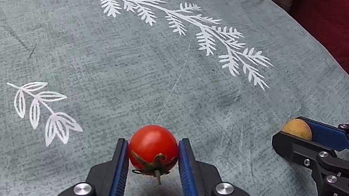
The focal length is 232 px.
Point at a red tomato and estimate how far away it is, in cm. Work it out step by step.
Location: (153, 147)
Opposite edges: (142, 174), (164, 128)
Apparent size = √((164 - 142)² + (174 - 128)²) = 51 px
Real size ≈ 2.7 cm
Depth = focal length · real size / apparent size = 232 · 2.7 / 51 = 12.3 cm
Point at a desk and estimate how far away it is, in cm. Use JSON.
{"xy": [79, 52], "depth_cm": 19.9}
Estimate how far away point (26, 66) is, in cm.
17.9
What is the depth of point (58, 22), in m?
0.22
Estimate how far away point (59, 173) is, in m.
0.13
